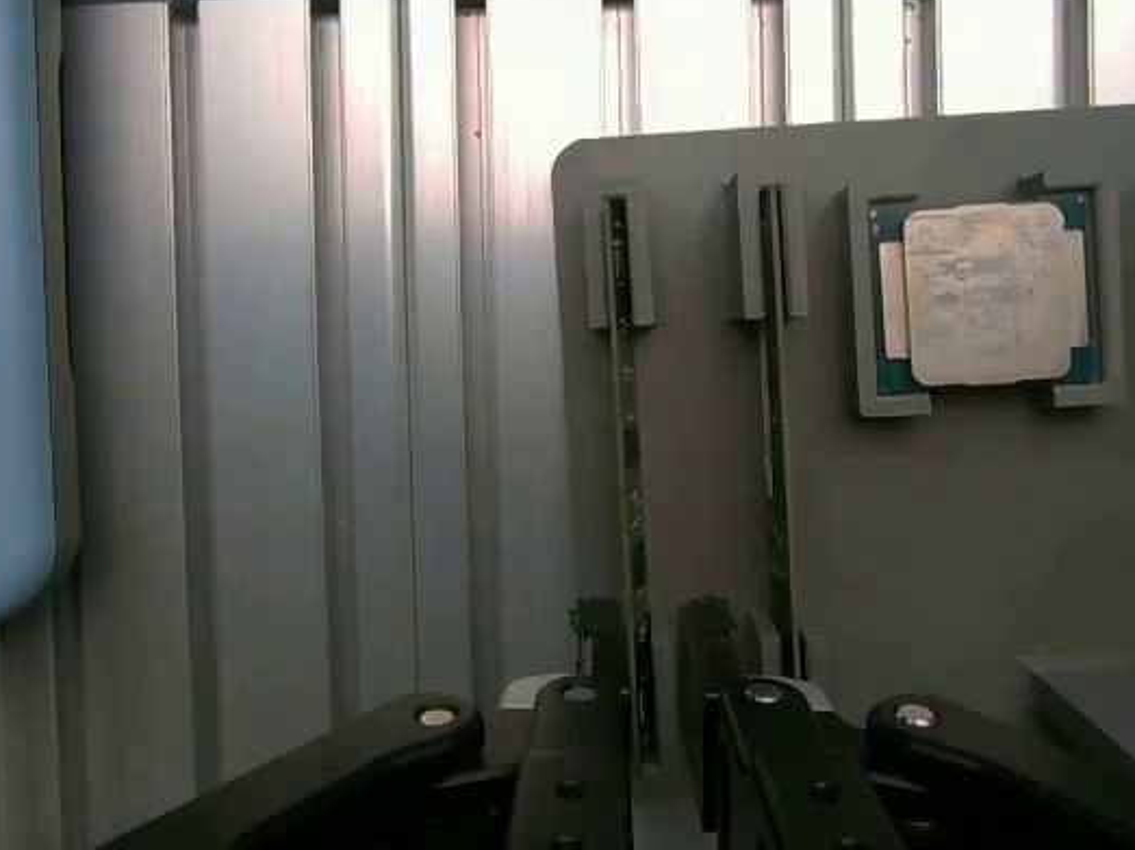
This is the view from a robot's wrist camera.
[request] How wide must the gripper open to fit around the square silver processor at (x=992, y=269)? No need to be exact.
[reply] It's about 0.04 metres across.
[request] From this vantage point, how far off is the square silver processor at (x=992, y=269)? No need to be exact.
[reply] 0.20 metres.
